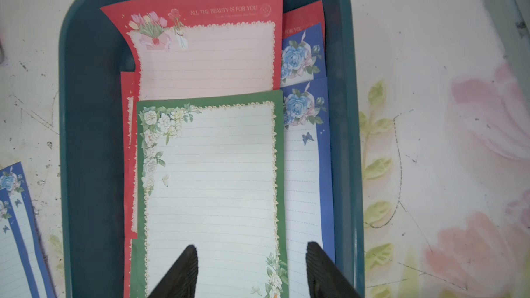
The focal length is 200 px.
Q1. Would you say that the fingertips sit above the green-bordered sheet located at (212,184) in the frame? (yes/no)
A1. No.

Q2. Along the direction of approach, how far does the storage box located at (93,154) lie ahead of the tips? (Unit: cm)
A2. Projected onto the approach axis, the distance from the fingertips to the storage box located at (93,154) comes to 10.9 centimetres.

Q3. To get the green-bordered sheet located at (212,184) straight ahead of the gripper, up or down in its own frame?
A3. In the gripper's own frame, pointing straight at the green-bordered sheet located at (212,184) requires the gripper to move down.

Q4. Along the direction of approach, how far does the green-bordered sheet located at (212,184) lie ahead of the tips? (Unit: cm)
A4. Projected onto the approach axis, the distance from the fingertips to the green-bordered sheet located at (212,184) comes to 11.1 centimetres.

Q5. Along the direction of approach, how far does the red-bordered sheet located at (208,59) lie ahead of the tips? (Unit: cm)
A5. Projected onto the approach axis, the distance from the fingertips to the red-bordered sheet located at (208,59) comes to 16.3 centimetres.

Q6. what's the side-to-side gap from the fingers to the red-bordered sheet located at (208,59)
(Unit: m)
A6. With respect to the gripper tips, the lateral displacement of the red-bordered sheet located at (208,59) is 0.046 metres left.

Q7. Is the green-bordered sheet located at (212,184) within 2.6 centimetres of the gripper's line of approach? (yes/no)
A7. no

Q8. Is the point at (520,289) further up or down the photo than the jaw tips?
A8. In the photo, the point at (520,289) appears further down.

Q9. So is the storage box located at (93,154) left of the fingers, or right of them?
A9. With respect to the fingers, the storage box located at (93,154) is located on the left.

